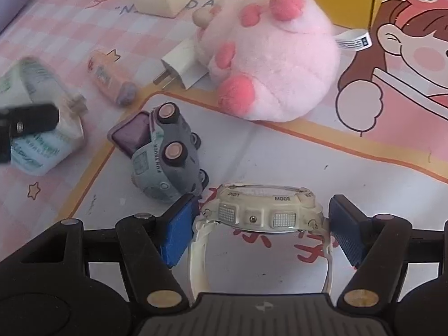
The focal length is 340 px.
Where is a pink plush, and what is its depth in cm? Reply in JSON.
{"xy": [274, 65], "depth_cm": 18.5}
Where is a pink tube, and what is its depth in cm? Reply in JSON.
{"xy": [107, 79], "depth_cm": 25.9}
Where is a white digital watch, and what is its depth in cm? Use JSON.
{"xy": [260, 211], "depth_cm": 11.9}
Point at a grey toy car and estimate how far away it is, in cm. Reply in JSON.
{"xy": [166, 155], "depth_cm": 18.0}
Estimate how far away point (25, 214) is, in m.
0.216
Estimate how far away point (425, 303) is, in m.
0.050
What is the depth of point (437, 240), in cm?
7.8
